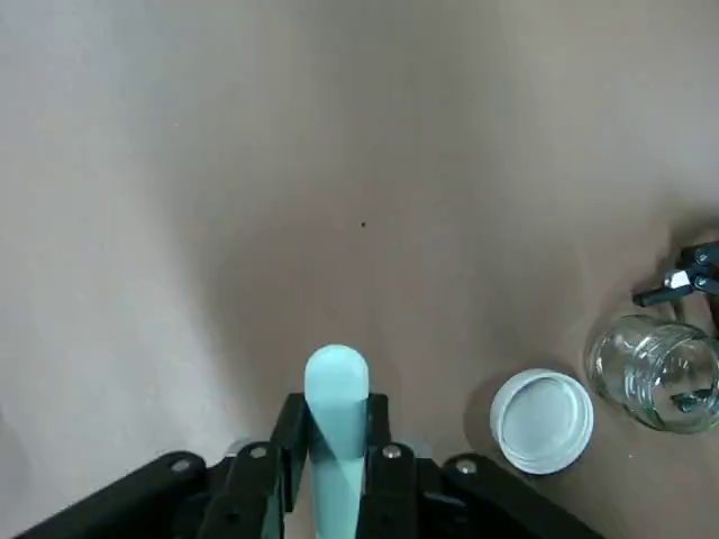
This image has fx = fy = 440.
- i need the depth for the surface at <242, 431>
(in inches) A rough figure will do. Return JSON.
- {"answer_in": 13}
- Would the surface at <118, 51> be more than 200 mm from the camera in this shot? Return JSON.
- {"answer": true}
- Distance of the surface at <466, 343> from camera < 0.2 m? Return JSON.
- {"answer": false}
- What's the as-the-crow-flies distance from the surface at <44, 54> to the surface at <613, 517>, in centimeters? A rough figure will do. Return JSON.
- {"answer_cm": 57}
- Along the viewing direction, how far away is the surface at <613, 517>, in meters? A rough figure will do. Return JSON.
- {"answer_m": 0.38}
